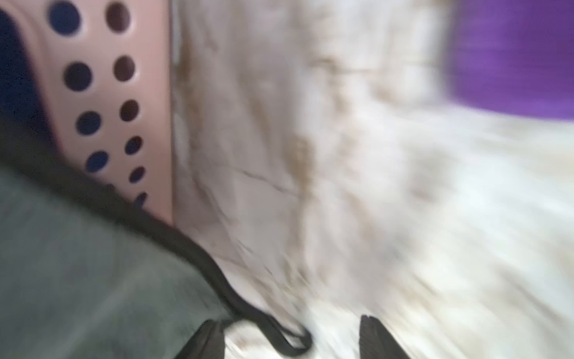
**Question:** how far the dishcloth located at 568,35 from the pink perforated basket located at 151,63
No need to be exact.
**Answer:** 111 mm

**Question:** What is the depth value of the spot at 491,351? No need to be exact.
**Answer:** 89 mm

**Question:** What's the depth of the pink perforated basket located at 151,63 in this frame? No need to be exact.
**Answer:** 91 mm

